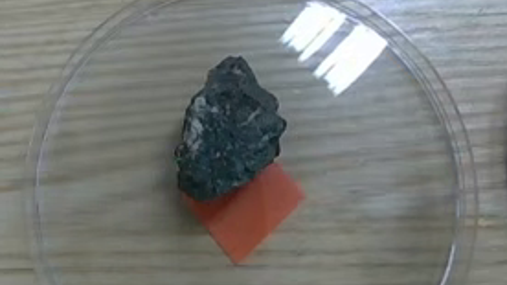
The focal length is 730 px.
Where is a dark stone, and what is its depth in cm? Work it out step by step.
Position in the image: (236, 125)
Endpoints: (178, 168), (269, 93)
Size in pixels = sqrt((269 - 178)^2 + (168 - 93)^2) = 118 px
Real size: about 2.5 cm
Depth = focal length * real size / size in pixels = 730 * 2.5 / 118 = 15.5 cm
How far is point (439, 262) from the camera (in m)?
0.158
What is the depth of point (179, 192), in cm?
16.2
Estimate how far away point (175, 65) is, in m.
0.169
